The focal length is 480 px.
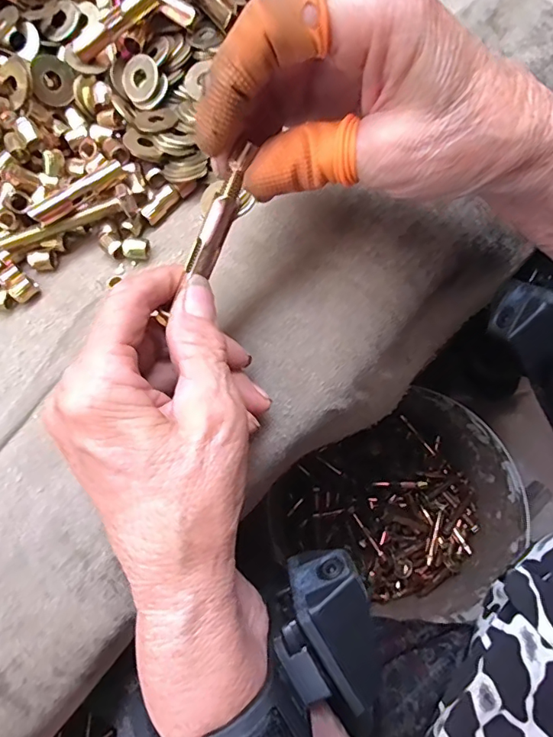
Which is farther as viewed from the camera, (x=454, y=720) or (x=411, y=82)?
(x=454, y=720)

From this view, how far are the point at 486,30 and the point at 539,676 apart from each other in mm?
327

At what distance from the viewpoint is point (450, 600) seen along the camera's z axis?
1.676ft

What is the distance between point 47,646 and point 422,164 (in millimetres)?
234

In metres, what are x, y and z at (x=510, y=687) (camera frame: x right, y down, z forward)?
(0.112, 0.153, 0.231)

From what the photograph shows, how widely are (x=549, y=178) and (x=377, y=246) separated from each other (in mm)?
77

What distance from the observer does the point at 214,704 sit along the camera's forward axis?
6.31 inches

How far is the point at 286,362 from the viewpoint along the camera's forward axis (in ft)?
0.716

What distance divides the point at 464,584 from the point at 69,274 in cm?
49.8

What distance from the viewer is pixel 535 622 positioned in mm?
244

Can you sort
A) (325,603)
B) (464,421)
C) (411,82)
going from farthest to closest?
(464,421), (325,603), (411,82)

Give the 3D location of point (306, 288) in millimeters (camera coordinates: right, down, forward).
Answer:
(14, -38, 227)

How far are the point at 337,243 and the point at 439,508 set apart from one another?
16.56 inches

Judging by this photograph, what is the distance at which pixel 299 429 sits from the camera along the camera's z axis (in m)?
0.224

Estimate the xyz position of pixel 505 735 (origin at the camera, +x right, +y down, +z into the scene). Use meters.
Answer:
(0.100, 0.160, 0.210)

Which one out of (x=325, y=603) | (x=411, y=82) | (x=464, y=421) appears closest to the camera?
(x=411, y=82)

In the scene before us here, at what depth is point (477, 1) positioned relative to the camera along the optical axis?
0.819ft

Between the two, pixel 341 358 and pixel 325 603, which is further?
pixel 341 358

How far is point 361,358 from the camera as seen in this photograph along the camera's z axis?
232mm

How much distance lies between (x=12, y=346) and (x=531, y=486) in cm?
69.6

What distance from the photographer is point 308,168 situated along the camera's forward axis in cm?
16.9

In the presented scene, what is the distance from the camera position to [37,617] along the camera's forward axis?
0.650 feet
